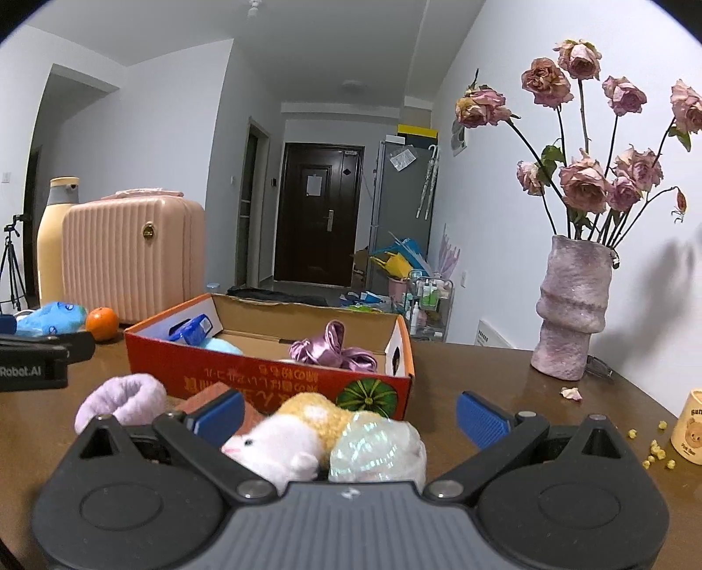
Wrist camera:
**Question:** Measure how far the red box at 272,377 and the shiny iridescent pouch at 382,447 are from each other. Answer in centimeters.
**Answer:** about 17.0 centimetres

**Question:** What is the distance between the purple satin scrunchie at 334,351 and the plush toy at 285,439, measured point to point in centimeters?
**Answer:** about 14.8 centimetres

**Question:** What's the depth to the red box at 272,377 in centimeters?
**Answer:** about 30.6 centimetres

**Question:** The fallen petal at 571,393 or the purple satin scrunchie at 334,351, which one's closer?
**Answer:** the purple satin scrunchie

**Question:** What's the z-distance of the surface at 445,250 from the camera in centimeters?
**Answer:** about 228.4 centimetres

